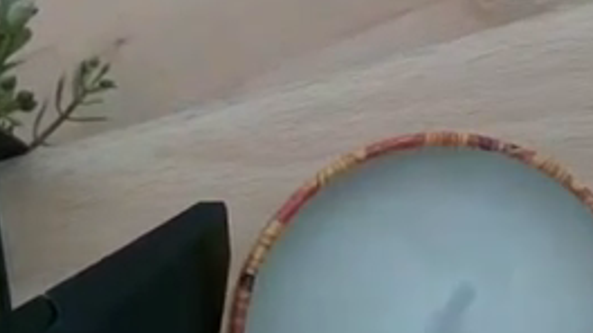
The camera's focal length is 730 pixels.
**hey which is further back, pixel (212, 91) or pixel (304, 205)**
pixel (212, 91)

**Estimate the camera's range to pixel (97, 320).**
72 millimeters

**closer one? pixel (239, 284) / pixel (463, 122)**
pixel (239, 284)

**For this image, determine the depth of pixel (533, 118).**
139 millimeters

**Work out how far pixel (77, 203) is from the camera's viewpoint.**
140 millimeters

**Determine the distance from pixel (77, 203) to pixel (304, 205).**
55 millimeters

